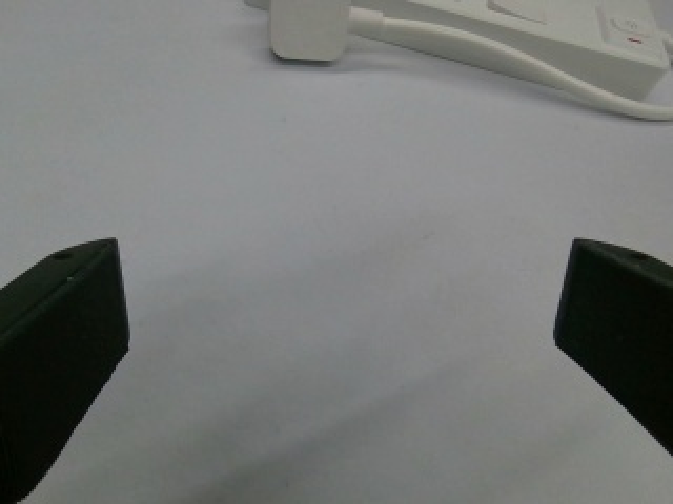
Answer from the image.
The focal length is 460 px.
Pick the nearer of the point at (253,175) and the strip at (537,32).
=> point at (253,175)
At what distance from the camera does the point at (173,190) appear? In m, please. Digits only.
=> 0.167
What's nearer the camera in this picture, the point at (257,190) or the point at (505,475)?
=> point at (505,475)
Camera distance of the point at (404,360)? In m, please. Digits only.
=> 0.145
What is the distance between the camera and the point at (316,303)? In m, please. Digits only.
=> 0.151
